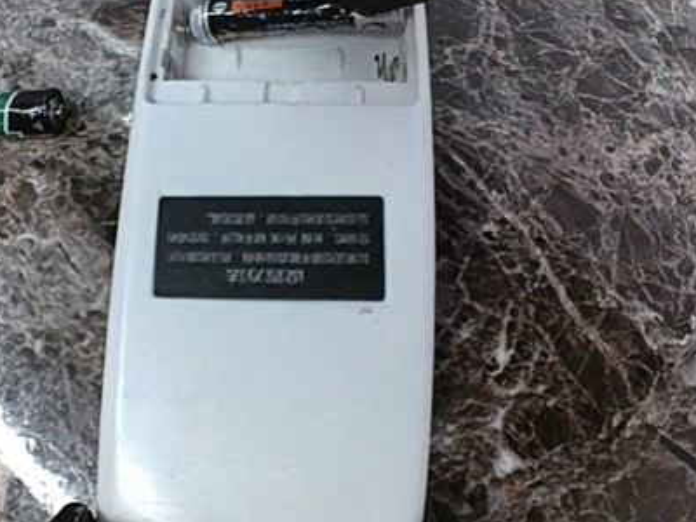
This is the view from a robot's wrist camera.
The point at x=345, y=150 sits 9.9 cm from the camera.
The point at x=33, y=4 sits 11.8 cm from the camera.
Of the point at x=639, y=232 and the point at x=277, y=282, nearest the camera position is the point at x=277, y=282.
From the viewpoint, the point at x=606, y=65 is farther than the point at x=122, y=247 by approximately 3.6 cm.
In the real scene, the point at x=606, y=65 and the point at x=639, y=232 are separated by 4.1 cm, point to point.
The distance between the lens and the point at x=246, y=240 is 9.4 cm.
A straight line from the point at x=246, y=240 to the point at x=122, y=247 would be 2.1 cm long.
